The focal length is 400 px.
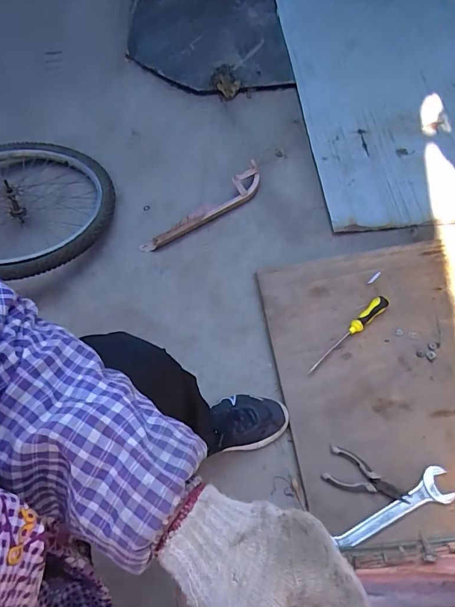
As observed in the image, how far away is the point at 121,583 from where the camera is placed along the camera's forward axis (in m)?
0.657

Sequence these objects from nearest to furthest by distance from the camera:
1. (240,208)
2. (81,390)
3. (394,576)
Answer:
1. (81,390)
2. (394,576)
3. (240,208)

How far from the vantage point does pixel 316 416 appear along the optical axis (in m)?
0.805

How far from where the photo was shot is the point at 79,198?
1.030m

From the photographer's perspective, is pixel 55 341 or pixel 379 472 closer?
pixel 55 341

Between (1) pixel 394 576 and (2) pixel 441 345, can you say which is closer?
(1) pixel 394 576

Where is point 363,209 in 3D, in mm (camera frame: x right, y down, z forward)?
(359, -249, 1054)

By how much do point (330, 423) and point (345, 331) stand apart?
200 mm

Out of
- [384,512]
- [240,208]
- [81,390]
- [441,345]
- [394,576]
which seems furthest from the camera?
[240,208]

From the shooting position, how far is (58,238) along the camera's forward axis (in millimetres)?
1019

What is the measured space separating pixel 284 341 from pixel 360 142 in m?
0.675

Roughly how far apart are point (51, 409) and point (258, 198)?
2.972ft

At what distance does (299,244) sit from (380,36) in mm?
981

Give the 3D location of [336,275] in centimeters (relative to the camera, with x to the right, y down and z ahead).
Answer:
(25.7, -6.7, 94.4)

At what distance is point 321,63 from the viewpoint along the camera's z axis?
129.1 centimetres

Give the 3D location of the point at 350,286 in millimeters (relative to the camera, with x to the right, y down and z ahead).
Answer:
(285, -39, 927)

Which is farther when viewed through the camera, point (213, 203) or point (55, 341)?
point (213, 203)

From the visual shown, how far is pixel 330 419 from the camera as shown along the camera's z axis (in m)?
0.798

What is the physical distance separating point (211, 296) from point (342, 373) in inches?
13.32

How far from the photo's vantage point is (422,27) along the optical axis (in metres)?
1.473

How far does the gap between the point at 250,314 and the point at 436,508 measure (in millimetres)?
511

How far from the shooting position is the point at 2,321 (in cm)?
27.7

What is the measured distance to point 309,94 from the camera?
1.255 meters
